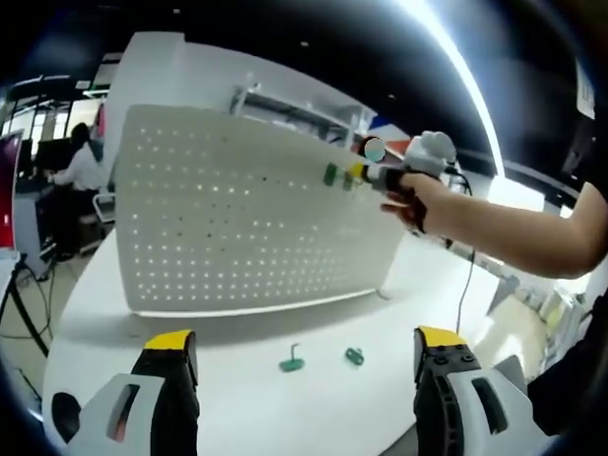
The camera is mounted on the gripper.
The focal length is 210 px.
I need to know if the white perforated mounting plate @ [250, 220] is closer than 28 in to the camera. Write 1 for yes and 0 for no. 1
Is the spot at [150, 250] in excess of 20 in from the lens? Write 1 for yes and 0 for no. 0
For the spot at [304, 364] and the spot at [399, 148], which is farther from the camera? the spot at [399, 148]
which of the spot at [261, 243] and the spot at [365, 237] does the camera see from farther away the spot at [365, 237]
Quick one: depth of the spot at [307, 129] (inches)? approx. 113.9 in
